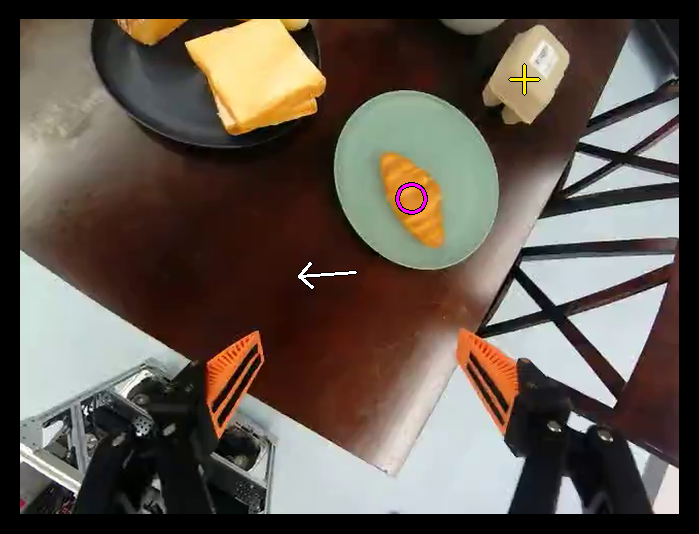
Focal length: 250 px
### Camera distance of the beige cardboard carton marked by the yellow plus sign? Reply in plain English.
In this image, the depth of the beige cardboard carton marked by the yellow plus sign is roughly 346 mm.

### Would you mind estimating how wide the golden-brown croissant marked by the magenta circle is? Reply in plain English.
The span of the golden-brown croissant marked by the magenta circle from edge to edge is 68 mm.

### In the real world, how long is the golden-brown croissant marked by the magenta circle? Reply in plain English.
The longest side of the golden-brown croissant marked by the magenta circle is approximately 110 mm.

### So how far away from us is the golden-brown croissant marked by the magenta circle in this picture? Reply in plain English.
Looking through the camera, the golden-brown croissant marked by the magenta circle is about 315 mm away.

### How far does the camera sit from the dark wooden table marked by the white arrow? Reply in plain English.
The distance between the lens and the dark wooden table marked by the white arrow is 311 mm.

